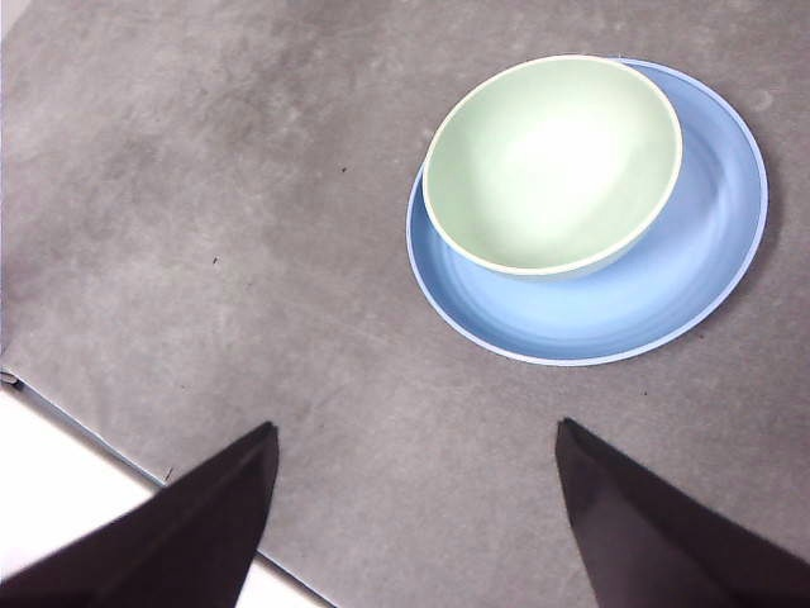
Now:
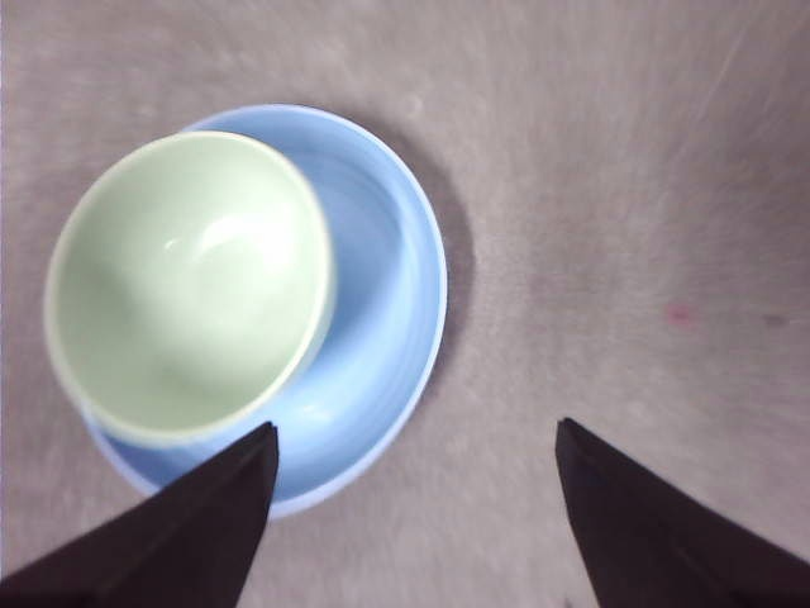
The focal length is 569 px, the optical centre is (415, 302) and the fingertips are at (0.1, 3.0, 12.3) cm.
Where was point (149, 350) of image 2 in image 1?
[472, 218]
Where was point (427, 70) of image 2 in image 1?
[786, 75]
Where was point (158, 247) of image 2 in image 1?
[500, 144]
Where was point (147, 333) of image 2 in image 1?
[472, 206]
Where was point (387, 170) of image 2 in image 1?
[728, 139]
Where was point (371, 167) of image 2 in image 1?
[711, 134]
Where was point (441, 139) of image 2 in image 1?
[780, 134]
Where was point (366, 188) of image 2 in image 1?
[695, 150]
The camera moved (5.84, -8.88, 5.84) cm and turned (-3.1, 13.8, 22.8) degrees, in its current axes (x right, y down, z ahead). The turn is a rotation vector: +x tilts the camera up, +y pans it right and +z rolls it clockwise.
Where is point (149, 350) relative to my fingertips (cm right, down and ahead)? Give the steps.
Match in image 1: (472, 218)
Lens distortion: small
Without the rotation = (472, 218) rotated by (3.1, -13.8, -22.8) degrees = (293, 197)
Parallax in y = 197 - 350 = -153 px
Pixels from centre = 197 - 302 = -105 px
Depth = (focal length * move down - pixels from centre * move ahead) / parallax = (569 * (-8.88) - (-105) * 5.84) / (-153) = (-5052.72 - (-613.2)) / (-153) = -4439.52 / (-153) = 29.0 cm
Right of the camera: about -13.4 cm
Down from the camera: about 2.4 cm
Offset = (right, down, depth) - fingertips = (-13.4, 2.4, 29.0) - (0.1, 3.0, 12.3) = (-13.5, -0.6, 16.7) cm
Between the fingers? no
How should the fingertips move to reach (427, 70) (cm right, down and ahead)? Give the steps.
Match in image 1: (786, 75)
Lens distortion: small
Without the rotation = (786, 75) rotated by (3.1, -13.8, -22.8) degrees = (515, -30)
Parallax in y = -30 - 70 = -100 px
Pixels from centre = -30 - 302 = -332 px
Depth = (focal length * move down - pixels from centre * move ahead) / parallax = (569 * (-8.88) - (-332) * 5.84) / (-100) = (-5052.72 - (-1938.88)) / (-100) = -3113.84 / (-100) = 31.1 cm
Right of the camera = (x - centre x) * depth / focal length = (427 - 415) * 31.1 / 569 = 0.7 cm
Down from the camera = (y - centre y) * depth / focal length = (70 - 302) * 31.1 / 569 = -12.7 cm
Offset = (right, down, depth) - fingertips = (0.7, -12.7, 31.1) - (0.1, 3.0, 12.3) = (0.6, -15.7, 18.8) cm
Between the fingers? no
